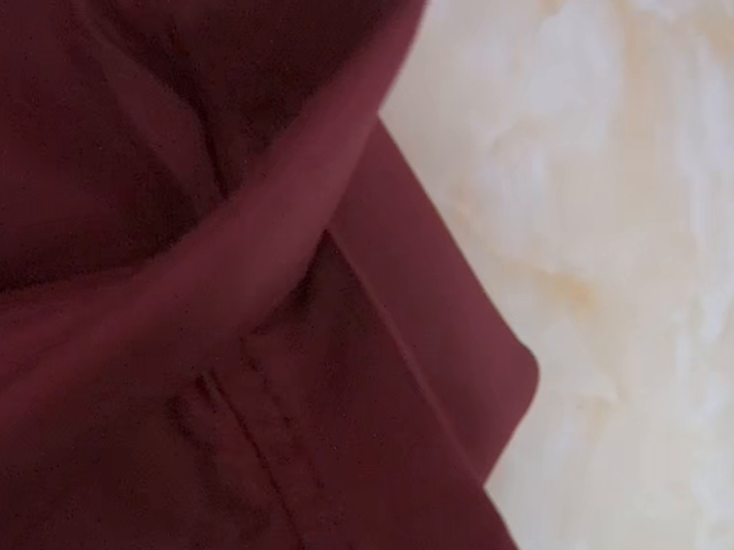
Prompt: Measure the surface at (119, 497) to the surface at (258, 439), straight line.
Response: 0.023 m

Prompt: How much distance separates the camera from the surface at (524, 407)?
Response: 0.130 m

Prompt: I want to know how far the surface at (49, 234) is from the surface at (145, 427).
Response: 0.030 m

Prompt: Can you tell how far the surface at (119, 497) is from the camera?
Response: 0.097 m

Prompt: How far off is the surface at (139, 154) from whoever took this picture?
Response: 0.101 m

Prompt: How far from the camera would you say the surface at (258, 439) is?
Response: 0.105 m

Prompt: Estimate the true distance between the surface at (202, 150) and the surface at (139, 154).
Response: 0.009 m

